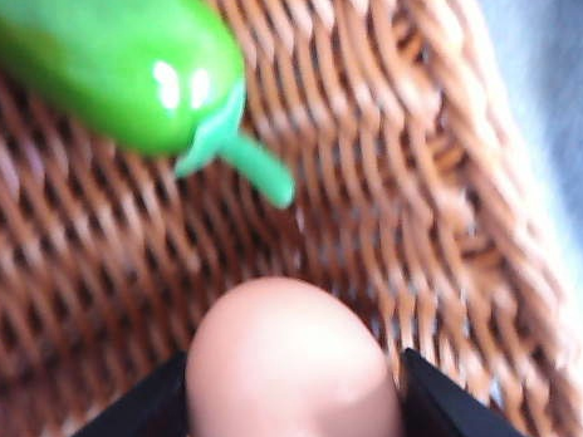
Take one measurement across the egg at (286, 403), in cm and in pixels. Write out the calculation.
True size ≈ 4.0 cm
Edge pixels: (189, 403), (398, 403)
Size in pixels = 398 − 189 = 209 px
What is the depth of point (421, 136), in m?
0.11
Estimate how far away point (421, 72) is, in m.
0.11
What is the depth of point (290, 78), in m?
0.12
